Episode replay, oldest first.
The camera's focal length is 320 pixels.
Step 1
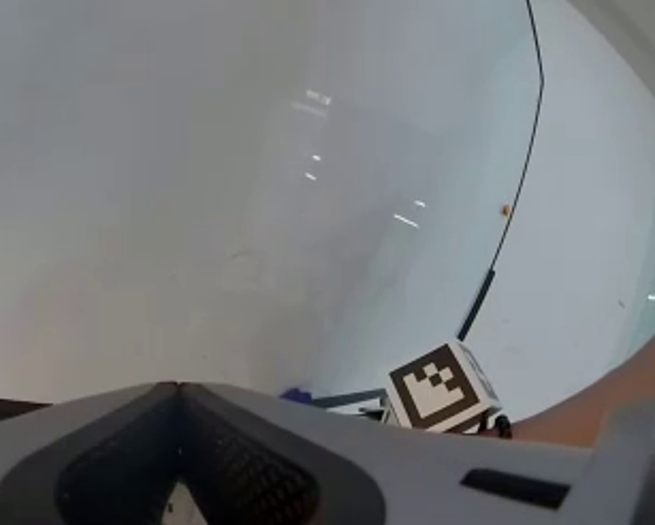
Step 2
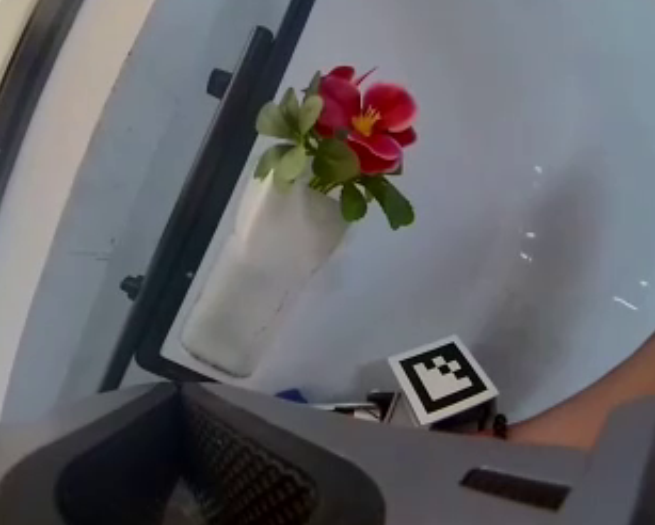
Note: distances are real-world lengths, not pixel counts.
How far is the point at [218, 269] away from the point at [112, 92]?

Around 10.4 in

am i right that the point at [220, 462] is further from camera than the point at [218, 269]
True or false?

False

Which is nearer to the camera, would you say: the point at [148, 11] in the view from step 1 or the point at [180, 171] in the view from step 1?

The point at [148, 11] in the view from step 1

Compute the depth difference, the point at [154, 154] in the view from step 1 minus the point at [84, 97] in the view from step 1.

Around 1.5 in

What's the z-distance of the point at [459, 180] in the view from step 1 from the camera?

Around 18.9 in

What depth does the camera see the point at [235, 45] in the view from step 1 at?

Around 6.0 in

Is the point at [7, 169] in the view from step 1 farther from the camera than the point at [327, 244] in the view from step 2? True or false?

False

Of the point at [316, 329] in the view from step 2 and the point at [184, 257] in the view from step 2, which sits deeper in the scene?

The point at [316, 329] in the view from step 2

